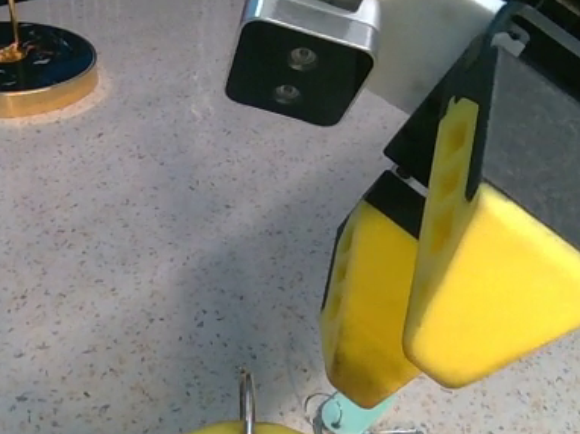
(1) Range to pixel x=509, y=160?
A: 11.9 cm B: 4.4 cm C: 2.7 cm D: 7.3 cm
Solution: A
(2) Tell me the distance from the viewpoint to pixel x=34, y=307.
A: 48.1 cm B: 30.5 cm
Solution: B
(3) What's the z-distance of pixel x=351, y=129 from the camera?
A: 52.5 cm B: 106.6 cm C: 74.8 cm D: 36.9 cm
Solution: A
(4) Between pixel x=28, y=105 and pixel x=524, y=152, what's closest to the camera?
A: pixel x=28, y=105 B: pixel x=524, y=152
Solution: B
(5) I need the actual distance from pixel x=28, y=105 to pixel x=351, y=129, not the on-screen one.
A: 44.1 cm B: 27.0 cm C: 118.1 cm D: 72.2 cm
Solution: B
